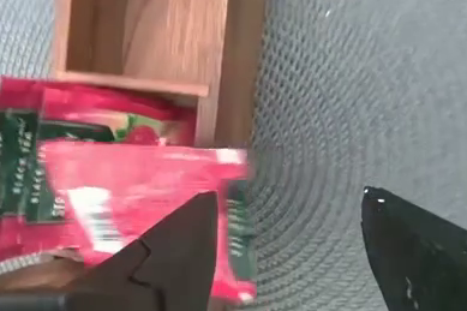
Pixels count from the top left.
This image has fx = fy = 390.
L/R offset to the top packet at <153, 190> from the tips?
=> Left by 1.7in
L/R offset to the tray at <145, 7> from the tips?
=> Left by 2.4in
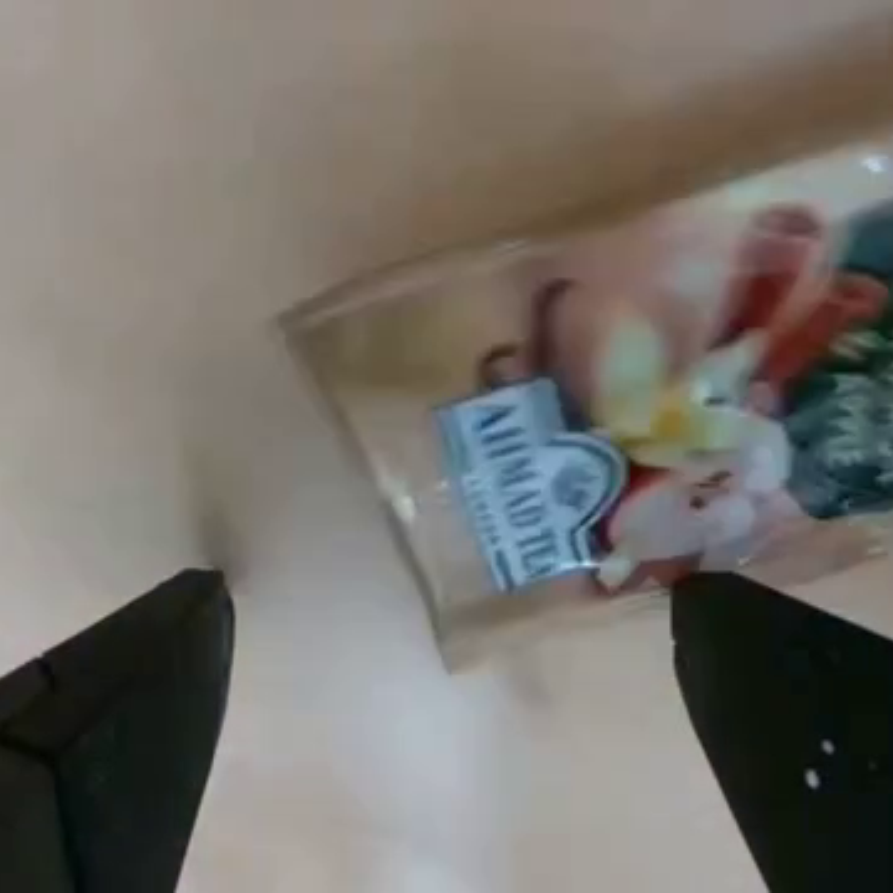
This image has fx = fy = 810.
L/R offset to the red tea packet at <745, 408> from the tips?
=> Right by 1.2in
